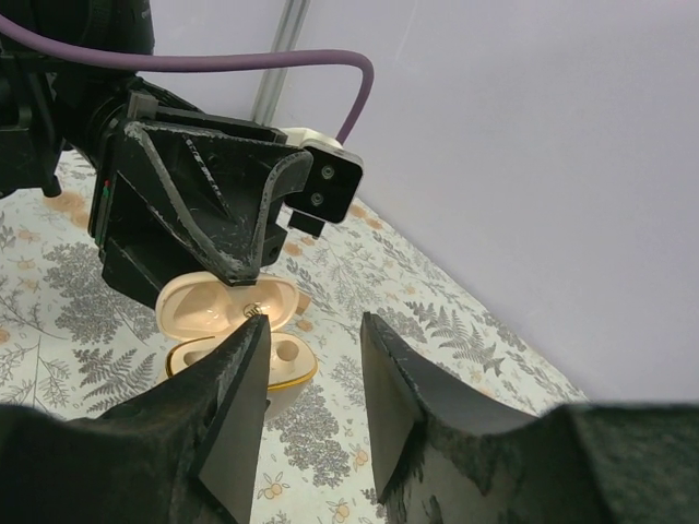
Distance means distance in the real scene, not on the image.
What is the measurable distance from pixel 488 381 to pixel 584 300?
18.2cm

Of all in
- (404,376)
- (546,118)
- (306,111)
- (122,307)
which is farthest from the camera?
(306,111)

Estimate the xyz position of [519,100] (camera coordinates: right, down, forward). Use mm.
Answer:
(229, -219, 660)

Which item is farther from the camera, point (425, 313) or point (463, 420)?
point (425, 313)

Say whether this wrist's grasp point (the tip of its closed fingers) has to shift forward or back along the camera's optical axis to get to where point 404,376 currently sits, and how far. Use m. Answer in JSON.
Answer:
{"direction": "back", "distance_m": 0.055}

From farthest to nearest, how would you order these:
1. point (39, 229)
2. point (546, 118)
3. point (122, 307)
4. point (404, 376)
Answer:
point (546, 118) > point (39, 229) > point (122, 307) > point (404, 376)

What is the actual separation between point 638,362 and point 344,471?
442 millimetres

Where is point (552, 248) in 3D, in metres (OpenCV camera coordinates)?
(0.281, -0.019, 0.678)

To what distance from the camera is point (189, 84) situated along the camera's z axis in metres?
0.80

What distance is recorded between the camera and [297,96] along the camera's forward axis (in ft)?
2.97

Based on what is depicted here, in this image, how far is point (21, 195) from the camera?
20.32 inches

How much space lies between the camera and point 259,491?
37.9 cm

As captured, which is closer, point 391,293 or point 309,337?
point 309,337

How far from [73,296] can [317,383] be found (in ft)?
0.85

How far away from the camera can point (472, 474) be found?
5.2 cm

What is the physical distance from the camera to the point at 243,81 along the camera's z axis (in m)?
0.88

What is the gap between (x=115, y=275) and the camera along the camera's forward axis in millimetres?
194

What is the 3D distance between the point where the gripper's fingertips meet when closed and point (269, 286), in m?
0.03

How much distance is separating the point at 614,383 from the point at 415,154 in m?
0.44

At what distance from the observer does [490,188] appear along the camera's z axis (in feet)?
2.33

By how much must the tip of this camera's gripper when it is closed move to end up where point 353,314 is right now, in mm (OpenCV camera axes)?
(15, 47, 455)

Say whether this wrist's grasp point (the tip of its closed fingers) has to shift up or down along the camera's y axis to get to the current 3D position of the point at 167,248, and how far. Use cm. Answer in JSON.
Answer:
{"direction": "up", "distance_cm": 2.6}

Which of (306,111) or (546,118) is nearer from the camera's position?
(546,118)

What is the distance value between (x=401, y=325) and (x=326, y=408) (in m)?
0.19

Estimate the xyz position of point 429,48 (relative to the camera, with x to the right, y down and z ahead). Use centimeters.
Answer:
(11.9, -32.1, 72.2)

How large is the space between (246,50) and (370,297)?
511 mm

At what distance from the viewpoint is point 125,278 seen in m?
0.19
